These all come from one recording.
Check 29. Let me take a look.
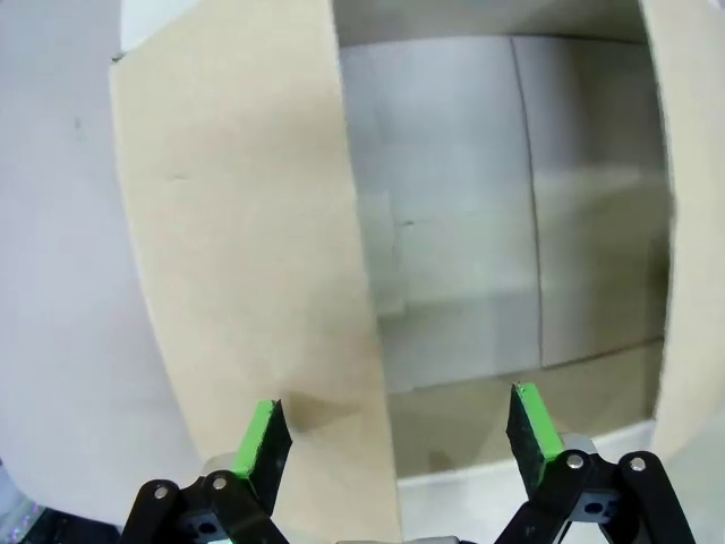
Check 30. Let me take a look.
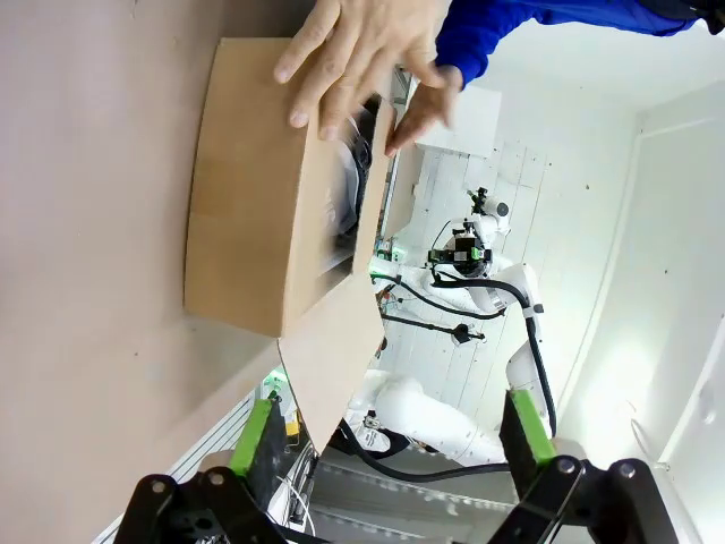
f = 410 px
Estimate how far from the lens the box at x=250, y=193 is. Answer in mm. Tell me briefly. Around 317 mm.
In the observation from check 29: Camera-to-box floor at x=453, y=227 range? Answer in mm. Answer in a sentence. The camera is 273 mm from the box floor at x=453, y=227.
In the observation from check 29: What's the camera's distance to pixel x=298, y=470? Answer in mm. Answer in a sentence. That's 171 mm.
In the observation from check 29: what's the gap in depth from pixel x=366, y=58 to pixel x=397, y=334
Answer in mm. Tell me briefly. About 49 mm.
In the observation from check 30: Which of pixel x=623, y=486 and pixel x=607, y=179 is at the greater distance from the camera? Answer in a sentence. Pixel x=607, y=179 lies farther out.
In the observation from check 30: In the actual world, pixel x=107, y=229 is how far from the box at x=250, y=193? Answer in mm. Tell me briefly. Around 118 mm, point to point.
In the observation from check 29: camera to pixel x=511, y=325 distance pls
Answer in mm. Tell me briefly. 291 mm, roughly.
